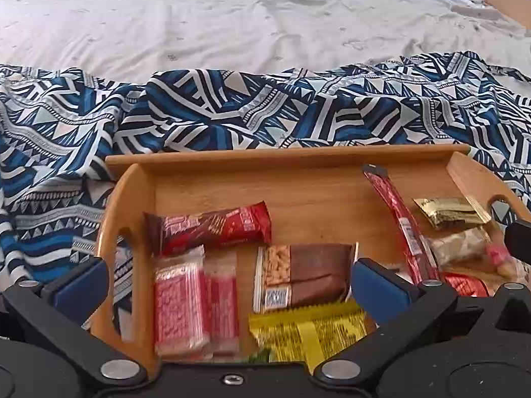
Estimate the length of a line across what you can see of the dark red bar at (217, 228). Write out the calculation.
Physical size ~ 8.6 cm
Edges: (152, 237), (270, 222)
Size in the image = sqrt((270 - 152)**2 + (237 - 222)**2) = 119 px
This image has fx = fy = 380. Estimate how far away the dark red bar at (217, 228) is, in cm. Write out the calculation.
Depth = focal length * physical size / size in the image = 380 * 8.6 / 119 = 27.5 cm
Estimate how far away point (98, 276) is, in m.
0.12
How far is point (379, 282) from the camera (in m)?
0.11
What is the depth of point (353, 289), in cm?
13.2
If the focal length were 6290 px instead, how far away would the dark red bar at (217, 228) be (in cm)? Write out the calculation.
Depth = focal length * physical size / size in the image = 6290 * 8.6 / 119 = 454.6 cm
